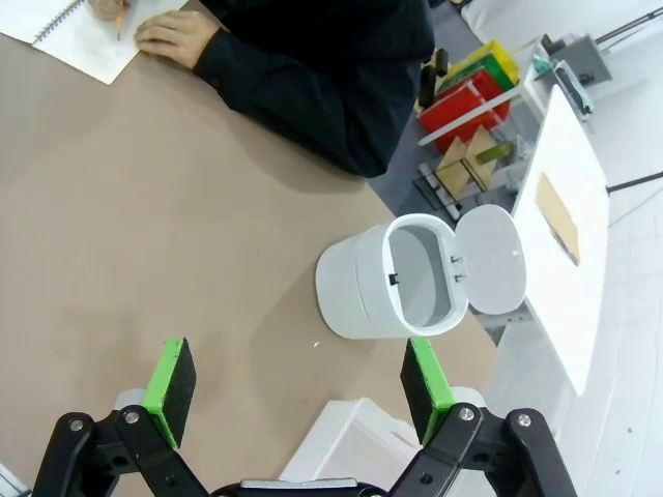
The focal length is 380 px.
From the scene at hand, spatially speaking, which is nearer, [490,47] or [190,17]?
[190,17]

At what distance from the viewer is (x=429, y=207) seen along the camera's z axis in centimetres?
201.9

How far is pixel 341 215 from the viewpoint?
52.2cm

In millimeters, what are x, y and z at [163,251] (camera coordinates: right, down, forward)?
(-184, -7, 382)

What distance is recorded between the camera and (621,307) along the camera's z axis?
1.531 meters

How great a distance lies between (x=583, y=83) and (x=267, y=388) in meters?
2.448

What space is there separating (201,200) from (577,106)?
1.937 m

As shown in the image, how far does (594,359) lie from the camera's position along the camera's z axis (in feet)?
4.777

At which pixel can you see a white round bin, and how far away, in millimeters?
(363, 285), 394 millimeters

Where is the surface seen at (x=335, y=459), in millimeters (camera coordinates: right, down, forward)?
(4, 259, 439)

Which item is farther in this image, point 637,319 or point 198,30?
point 637,319

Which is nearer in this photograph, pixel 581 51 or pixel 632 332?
pixel 632 332

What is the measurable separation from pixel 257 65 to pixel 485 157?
1.579 meters

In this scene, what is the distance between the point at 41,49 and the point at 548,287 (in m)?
1.105

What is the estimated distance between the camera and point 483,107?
170.4cm

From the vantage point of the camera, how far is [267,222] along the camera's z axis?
1.504 ft

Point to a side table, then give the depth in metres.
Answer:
(580, 300), 0.959 metres

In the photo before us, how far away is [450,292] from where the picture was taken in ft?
1.431

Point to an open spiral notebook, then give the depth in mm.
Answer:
(62, 31), 336 mm

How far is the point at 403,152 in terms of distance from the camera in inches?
78.71
